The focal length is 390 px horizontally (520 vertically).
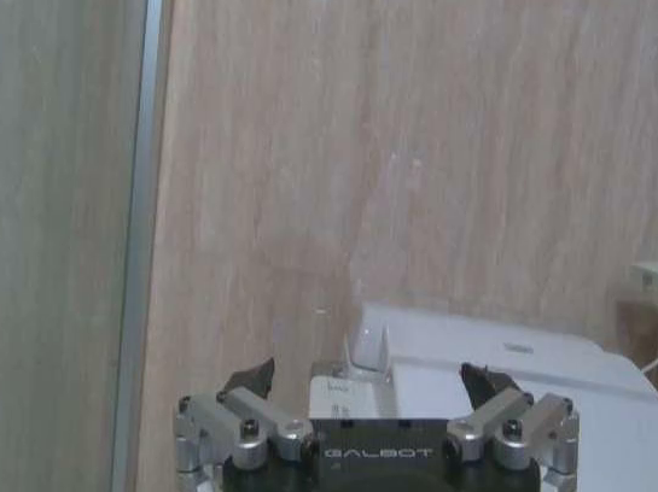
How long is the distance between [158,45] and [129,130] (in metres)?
0.119

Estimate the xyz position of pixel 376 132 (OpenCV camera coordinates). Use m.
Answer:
(0.087, -0.158, 0.724)

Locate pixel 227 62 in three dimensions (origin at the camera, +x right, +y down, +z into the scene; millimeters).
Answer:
(-179, -243, 703)

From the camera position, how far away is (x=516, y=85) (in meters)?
0.740

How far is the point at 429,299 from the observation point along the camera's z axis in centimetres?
74.5

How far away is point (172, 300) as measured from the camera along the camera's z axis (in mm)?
694

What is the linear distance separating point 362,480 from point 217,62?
2.276 feet

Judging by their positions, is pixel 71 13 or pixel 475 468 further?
pixel 71 13

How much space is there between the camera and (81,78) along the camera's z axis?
0.665 m

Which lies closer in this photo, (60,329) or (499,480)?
(499,480)

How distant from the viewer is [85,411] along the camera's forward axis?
648 mm

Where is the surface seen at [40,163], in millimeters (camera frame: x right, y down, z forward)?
(-465, -100, 658)

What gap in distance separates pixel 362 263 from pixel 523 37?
45.6 cm

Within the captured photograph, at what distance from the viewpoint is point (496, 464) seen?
0.114 metres

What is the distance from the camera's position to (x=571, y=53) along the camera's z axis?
2.437 feet

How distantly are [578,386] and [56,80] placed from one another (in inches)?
33.03

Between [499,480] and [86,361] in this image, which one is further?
[86,361]

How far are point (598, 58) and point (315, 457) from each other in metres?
0.895

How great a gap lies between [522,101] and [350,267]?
0.415 metres

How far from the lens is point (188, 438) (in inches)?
5.56

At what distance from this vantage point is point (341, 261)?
72.6cm
